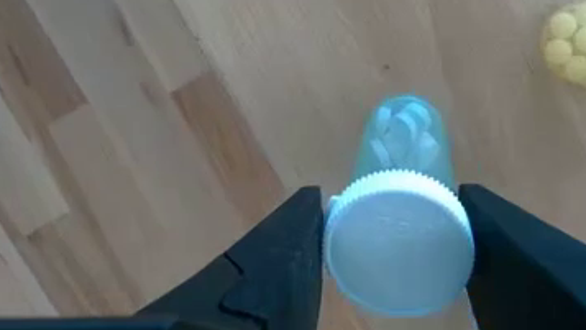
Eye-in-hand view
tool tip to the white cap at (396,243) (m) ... 0.02
